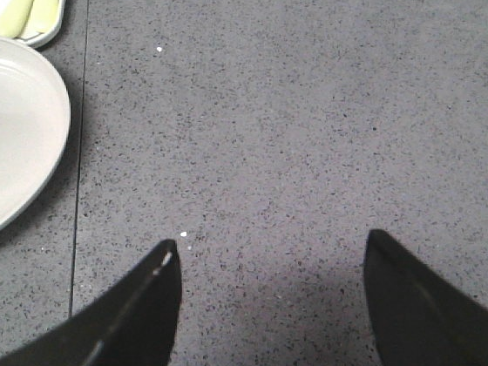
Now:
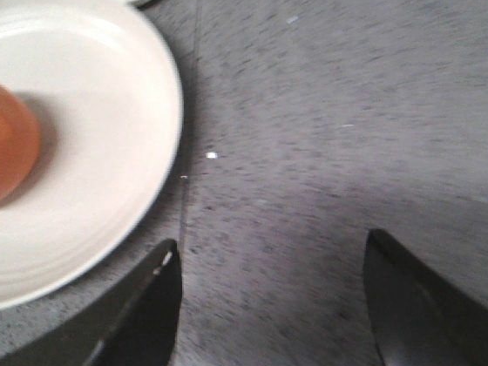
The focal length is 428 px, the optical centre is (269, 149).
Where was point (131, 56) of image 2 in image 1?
[30, 83]
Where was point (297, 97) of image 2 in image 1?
[166, 101]
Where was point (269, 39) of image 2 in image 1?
[143, 64]
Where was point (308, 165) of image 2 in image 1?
[177, 146]
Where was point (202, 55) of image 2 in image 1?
[90, 79]
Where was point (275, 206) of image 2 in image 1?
[153, 176]
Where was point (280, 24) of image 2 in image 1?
[150, 53]
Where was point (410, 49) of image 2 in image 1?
[247, 62]
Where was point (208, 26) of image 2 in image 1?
[94, 58]
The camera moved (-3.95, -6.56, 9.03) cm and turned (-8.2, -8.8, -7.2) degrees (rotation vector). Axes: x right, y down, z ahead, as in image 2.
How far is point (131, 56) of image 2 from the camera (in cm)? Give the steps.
In image 1: (30, 83)
Lens distortion: small
Corrected for the turn = (30, 83) rotated by (8.2, 8.8, 7.2) degrees = (116, 0)
Disparity in y = 0 - 56 = -56 px
Pixels from centre = 0 - 149 = -149 px
Depth = (focal length * move down - pixels from centre * move ahead) / disparity = (428 * (-6.56) - (-149) * 9.03) / (-56) = (-2807.68 - (-1345.47)) / (-56) = -1462.21 / (-56) = 26.1 cm
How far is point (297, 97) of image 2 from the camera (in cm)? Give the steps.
In image 1: (166, 101)
Lens distortion: small
Corrected for the turn = (166, 101) rotated by (8.2, 8.8, 7.2) degrees = (242, 31)
Disparity in y = 31 - 97 = -66 px
Pixels from centre = 31 - 149 = -118 px
Depth = (focal length * move down - pixels from centre * move ahead) / disparity = (428 * (-6.56) - (-118) * 9.03) / (-66) = (-2807.68 - (-1065.54)) / (-66) = -1742.14 / (-66) = 26.4 cm
